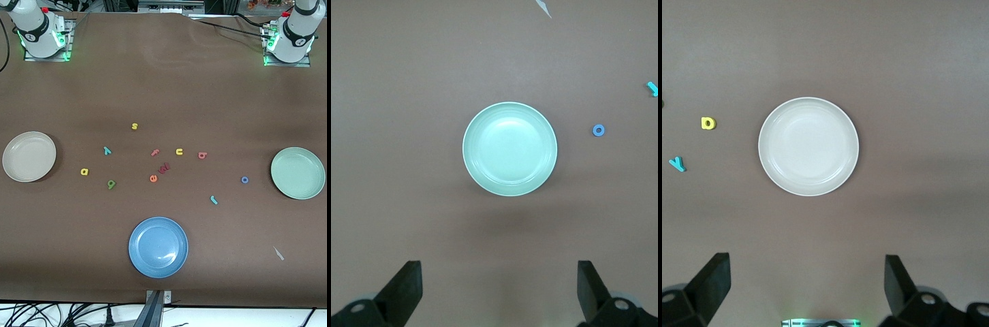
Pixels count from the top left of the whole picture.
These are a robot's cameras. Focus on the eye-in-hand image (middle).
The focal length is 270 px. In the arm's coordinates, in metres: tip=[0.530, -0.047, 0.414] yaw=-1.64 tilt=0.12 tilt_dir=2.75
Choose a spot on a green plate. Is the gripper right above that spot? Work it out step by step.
Green plate: pixel (509, 149)
Spot straight below the gripper: (519, 155)
Offset right in the image ≈ -0.023 m
Offset up in the image ≈ 0.013 m
Image right, in the arm's axes = (cos(yaw), sin(yaw)) = (cos(-1.64), sin(-1.64)) = (-0.069, -0.998)
Image up, in the arm's axes = (-sin(yaw), cos(yaw)) = (0.998, -0.069)
Move = offset right × image right + offset up × image up = -0.023 × (-0.069, -0.998) + 0.013 × (0.998, -0.069) = (0.015, 0.022) m
New position = tip + move = (0.530, -0.047) + (0.015, 0.022) = (0.545, -0.025) m
Distance to move = √(0.015² + 0.022²) = 0.027 m
Lined up (within 0.02 m)? 0.027 ≥ 0.02, so no
